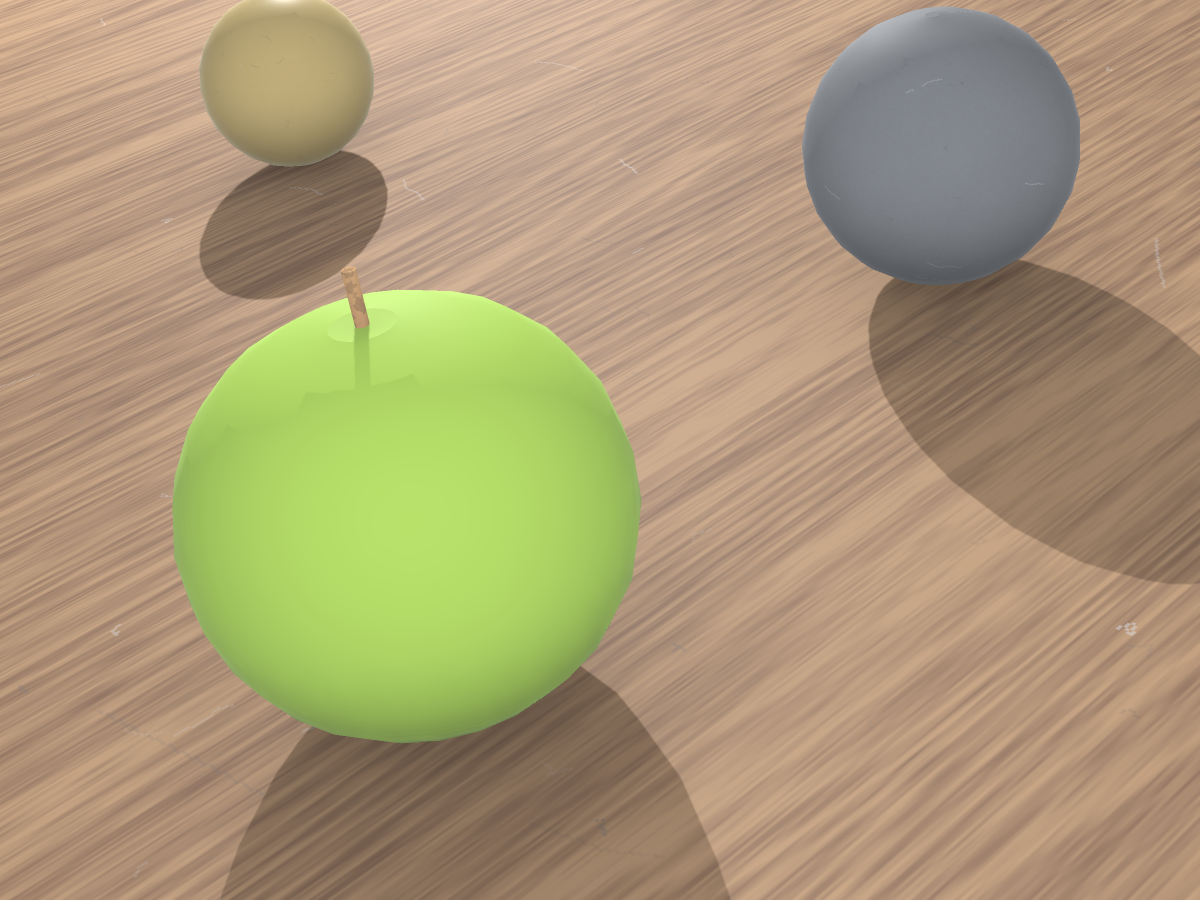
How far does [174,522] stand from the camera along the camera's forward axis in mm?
288

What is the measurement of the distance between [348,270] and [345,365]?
0.016m

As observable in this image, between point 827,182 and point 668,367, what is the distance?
5.8cm

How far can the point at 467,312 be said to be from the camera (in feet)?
0.942

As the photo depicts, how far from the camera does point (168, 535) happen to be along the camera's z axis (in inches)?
15.04

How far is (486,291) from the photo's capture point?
0.466 m

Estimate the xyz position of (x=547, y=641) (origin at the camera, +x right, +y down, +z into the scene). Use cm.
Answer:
(-0.9, 3.1, 27.8)

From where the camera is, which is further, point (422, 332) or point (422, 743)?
point (422, 743)

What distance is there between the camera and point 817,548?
0.340 m

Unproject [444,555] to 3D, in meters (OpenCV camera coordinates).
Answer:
(-0.024, 0.016, 0.263)

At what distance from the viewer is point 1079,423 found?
1.194 ft

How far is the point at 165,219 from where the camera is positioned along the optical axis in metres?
0.549

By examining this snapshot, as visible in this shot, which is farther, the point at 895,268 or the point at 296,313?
the point at 296,313

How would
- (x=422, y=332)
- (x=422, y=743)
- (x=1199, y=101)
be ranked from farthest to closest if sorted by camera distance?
(x=1199, y=101)
(x=422, y=743)
(x=422, y=332)

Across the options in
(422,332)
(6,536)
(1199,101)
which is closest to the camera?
(422,332)

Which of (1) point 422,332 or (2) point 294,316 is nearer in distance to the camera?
(1) point 422,332

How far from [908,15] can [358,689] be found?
223 mm

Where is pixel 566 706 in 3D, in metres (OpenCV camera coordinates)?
(-0.006, 0.047, 0.310)

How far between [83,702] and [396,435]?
11.1cm

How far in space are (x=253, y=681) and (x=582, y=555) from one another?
6.0 cm

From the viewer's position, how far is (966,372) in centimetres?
38.9

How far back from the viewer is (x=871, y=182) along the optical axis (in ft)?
1.292

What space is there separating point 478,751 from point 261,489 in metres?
0.067
